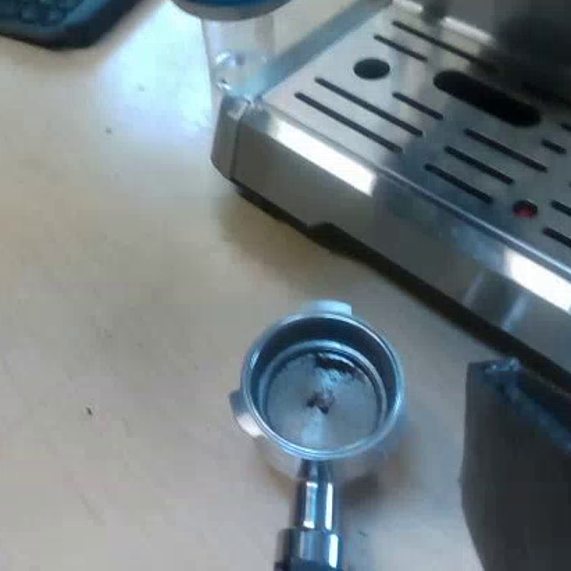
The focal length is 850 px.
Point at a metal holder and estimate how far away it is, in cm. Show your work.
Location: (321, 398)
Opposite edges: (265, 453), (404, 413)
Span in the image = √((404 − 265)² + (453 − 413)²) = 145 px
Real span ≈ 5.2 cm
Distance = focal length × real span ÷ span in the image = 850 × 5.2 ÷ 145 = 30.5 cm
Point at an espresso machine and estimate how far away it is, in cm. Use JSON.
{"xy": [453, 122], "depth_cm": 40.9}
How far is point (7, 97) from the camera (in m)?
0.543
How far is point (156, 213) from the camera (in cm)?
46.5
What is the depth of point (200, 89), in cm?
53.3
